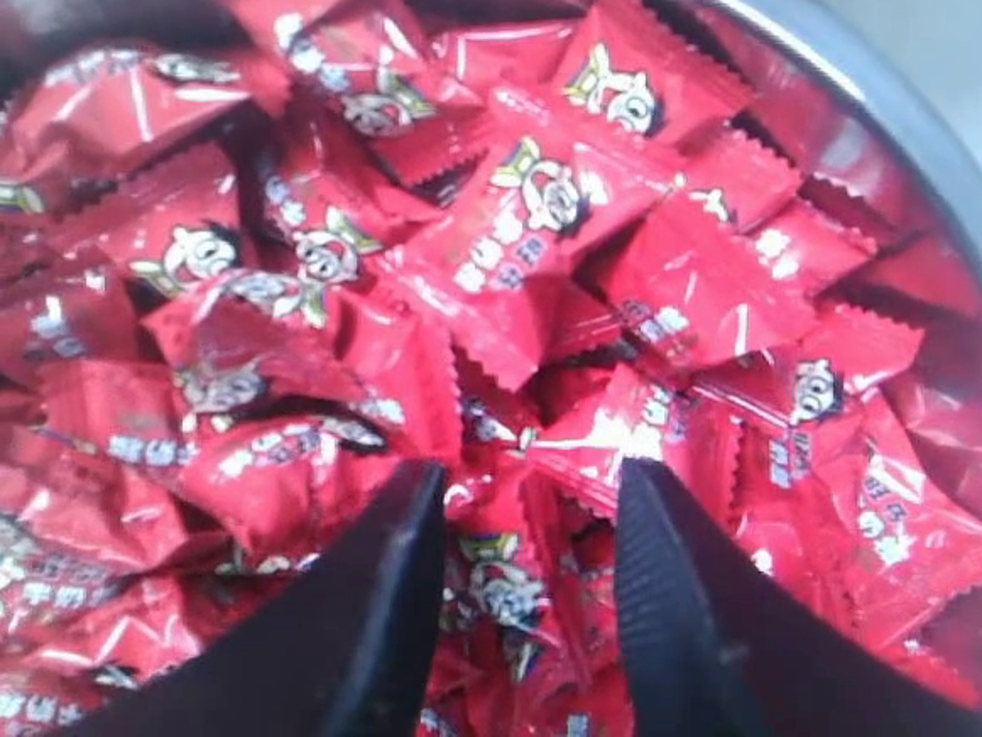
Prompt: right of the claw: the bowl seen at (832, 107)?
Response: yes

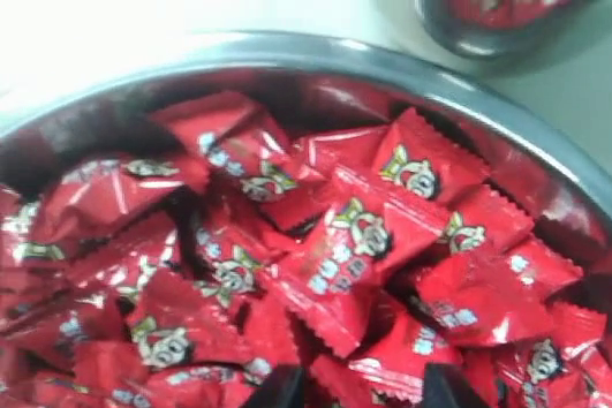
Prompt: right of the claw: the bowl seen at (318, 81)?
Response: no

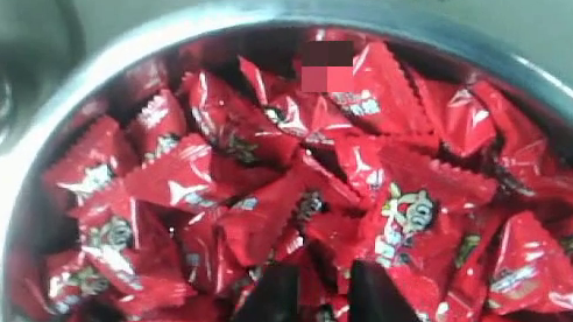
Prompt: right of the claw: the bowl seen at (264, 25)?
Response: no

